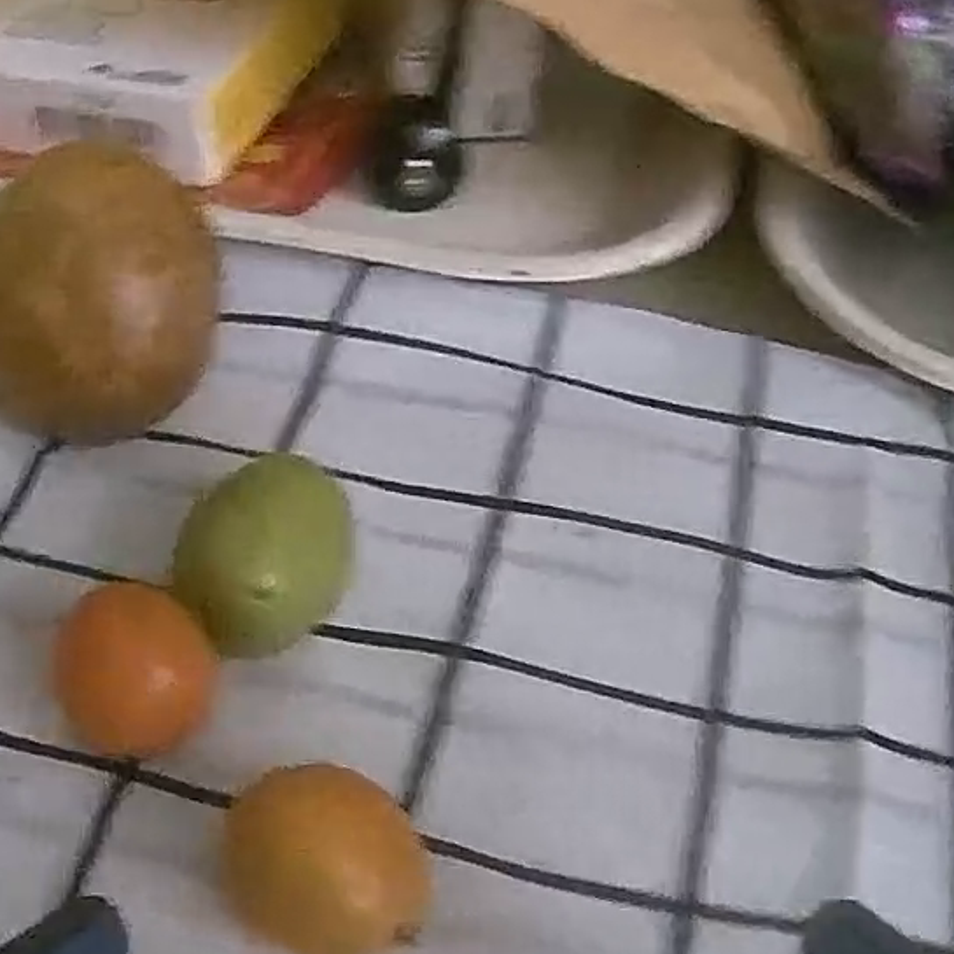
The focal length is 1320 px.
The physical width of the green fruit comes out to 0.03 meters.
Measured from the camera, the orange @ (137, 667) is 0.20 meters away.
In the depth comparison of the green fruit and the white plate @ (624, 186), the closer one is the green fruit.
